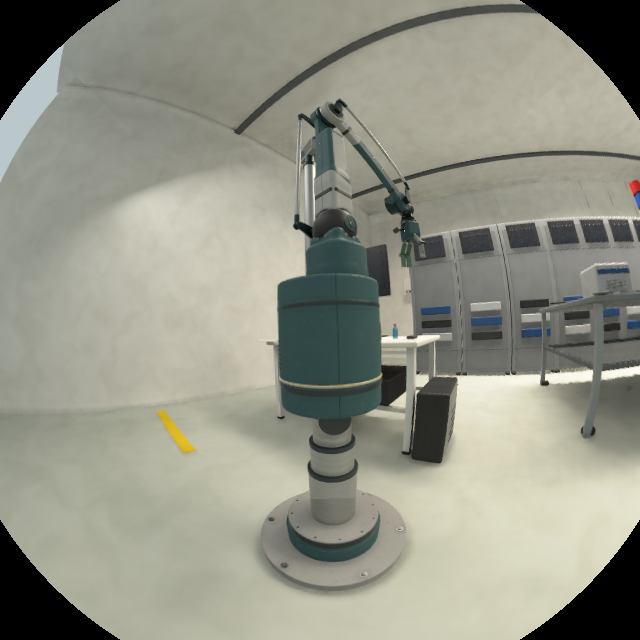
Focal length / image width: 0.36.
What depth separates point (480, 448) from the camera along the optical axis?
1.05m

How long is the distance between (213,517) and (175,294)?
2.38 metres

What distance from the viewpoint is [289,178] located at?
3861 millimetres

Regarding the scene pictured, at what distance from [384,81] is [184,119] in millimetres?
3057

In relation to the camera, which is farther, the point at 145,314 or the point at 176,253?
the point at 176,253

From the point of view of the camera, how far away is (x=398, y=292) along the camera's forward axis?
5.86 meters

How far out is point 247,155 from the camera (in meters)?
3.08

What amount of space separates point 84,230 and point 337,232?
279.7cm

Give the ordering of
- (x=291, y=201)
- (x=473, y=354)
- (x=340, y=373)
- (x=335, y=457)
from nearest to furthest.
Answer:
(x=340, y=373) → (x=335, y=457) → (x=473, y=354) → (x=291, y=201)

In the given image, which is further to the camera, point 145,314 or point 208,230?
point 208,230

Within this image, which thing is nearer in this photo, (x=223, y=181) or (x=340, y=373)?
(x=340, y=373)

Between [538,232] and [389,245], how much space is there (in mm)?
4163

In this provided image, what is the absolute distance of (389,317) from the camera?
6.03 meters

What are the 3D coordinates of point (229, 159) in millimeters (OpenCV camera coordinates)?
(-1453, -2577, 2814)

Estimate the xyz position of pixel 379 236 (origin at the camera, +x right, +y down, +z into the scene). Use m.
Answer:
(1.744, -2.448, 6.208)

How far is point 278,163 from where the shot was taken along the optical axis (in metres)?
3.64

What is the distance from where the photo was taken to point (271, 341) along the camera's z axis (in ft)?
6.22

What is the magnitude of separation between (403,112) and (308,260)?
13.143 feet

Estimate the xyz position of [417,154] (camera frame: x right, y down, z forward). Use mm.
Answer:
(2005, -3404, 3507)

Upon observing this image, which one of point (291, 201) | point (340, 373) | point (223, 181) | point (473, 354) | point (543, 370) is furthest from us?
point (291, 201)

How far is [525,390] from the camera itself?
1.80 meters

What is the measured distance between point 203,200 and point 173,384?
2.43 meters

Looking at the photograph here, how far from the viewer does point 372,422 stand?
1.81 meters
